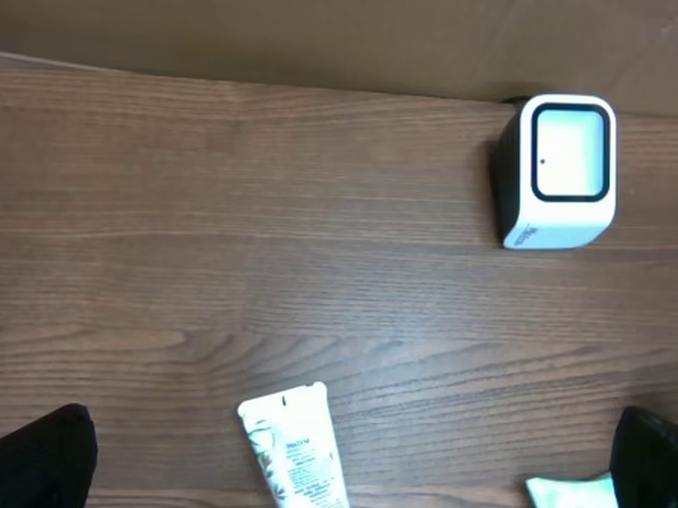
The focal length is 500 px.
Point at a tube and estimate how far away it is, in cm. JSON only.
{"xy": [285, 417], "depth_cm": 38.5}
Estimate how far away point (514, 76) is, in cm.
49.1
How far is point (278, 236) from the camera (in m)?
0.455
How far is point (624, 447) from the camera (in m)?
0.087
